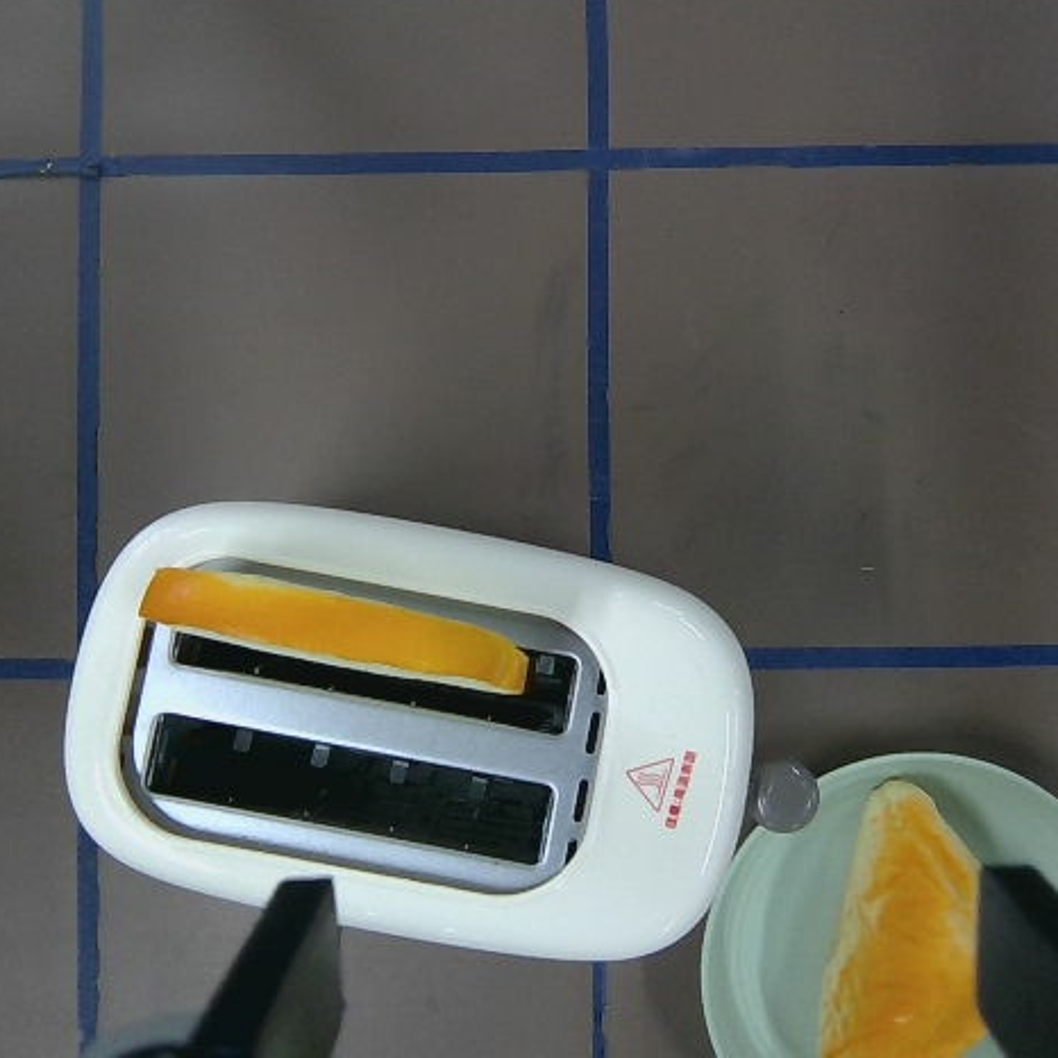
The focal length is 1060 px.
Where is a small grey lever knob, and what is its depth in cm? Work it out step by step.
Pixel: (782, 798)
Edges: (784, 761), (784, 832)
Size in pixels = 832 - 761 = 71 px
True size: about 2.3 cm
Distance from the camera = focal length * true size / size in pixels = 1060 * 2.3 / 71 = 34.3 cm
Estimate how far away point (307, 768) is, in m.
0.365
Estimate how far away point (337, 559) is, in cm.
33.9
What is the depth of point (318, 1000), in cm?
13.6
